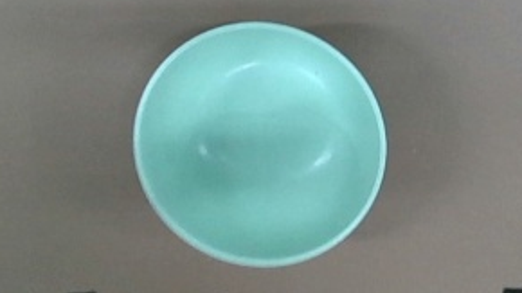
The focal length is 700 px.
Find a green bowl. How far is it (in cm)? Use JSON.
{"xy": [261, 142], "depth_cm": 42.1}
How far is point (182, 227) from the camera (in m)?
0.38
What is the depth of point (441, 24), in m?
0.41
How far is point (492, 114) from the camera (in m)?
0.42
